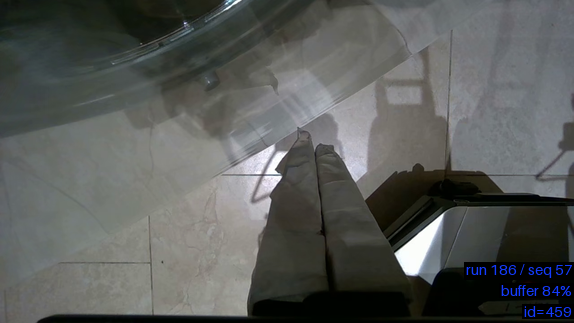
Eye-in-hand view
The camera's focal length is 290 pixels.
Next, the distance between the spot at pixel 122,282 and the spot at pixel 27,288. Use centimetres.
22.1 cm
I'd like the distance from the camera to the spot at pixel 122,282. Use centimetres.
67.1 cm
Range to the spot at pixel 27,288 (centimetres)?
67.0 cm
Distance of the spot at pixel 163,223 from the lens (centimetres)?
66.2 cm
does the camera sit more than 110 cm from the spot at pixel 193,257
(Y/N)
N
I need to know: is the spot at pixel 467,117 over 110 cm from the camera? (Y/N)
N
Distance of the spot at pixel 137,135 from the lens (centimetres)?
62.7 cm
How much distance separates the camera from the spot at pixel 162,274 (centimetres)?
67.1 cm
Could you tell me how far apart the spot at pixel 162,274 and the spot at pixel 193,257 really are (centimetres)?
8.6 cm
